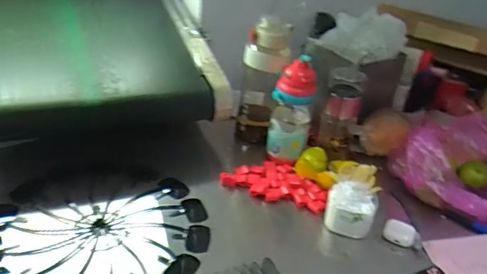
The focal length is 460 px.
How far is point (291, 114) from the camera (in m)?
0.839
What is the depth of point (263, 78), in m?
0.858
